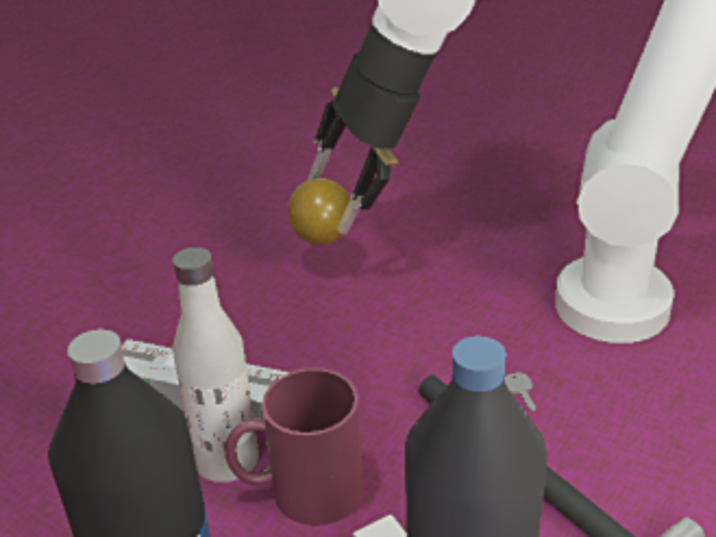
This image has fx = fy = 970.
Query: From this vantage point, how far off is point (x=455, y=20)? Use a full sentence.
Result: Relative to the camera, point (x=455, y=20) sits at a depth of 90.7 cm.
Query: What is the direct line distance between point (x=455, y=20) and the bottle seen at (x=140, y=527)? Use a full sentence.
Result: Measured in 3D, the distance from point (x=455, y=20) to the bottle seen at (x=140, y=527) is 54.2 cm.
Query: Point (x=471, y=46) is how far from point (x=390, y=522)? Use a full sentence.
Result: The vector from point (x=390, y=522) to point (x=471, y=46) has a length of 105.3 cm.
